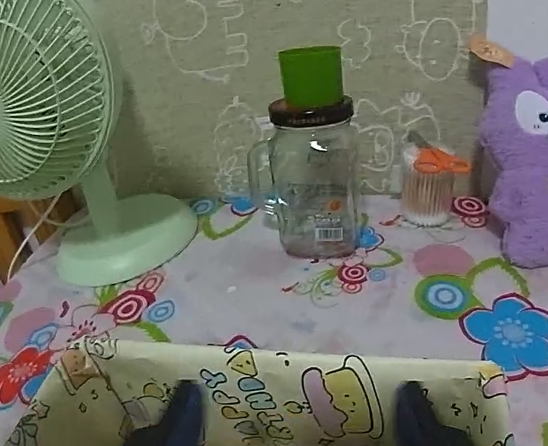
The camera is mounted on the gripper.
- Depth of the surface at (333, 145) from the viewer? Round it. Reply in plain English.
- The surface at (333, 145) sits 34 centimetres from the camera.
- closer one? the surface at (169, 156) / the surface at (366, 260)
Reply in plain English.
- Out of the surface at (169, 156) and the surface at (366, 260), closest to the camera is the surface at (366, 260).
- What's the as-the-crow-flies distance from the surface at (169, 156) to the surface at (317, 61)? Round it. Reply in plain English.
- The actual distance between the surface at (169, 156) and the surface at (317, 61) is close to 27 centimetres.
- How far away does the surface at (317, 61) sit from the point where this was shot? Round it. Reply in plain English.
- Seen from the camera, the surface at (317, 61) lies at a depth of 32 centimetres.
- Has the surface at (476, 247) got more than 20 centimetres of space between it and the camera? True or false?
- true
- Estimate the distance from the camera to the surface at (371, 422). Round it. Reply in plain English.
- The picture puts the surface at (371, 422) at a depth of 16 centimetres.
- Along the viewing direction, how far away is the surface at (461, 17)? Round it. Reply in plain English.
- Seen from the camera, the surface at (461, 17) lies at a depth of 39 centimetres.
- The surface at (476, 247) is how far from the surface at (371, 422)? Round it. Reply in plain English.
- The surface at (476, 247) lies at a distance from the surface at (371, 422) of about 27 centimetres.
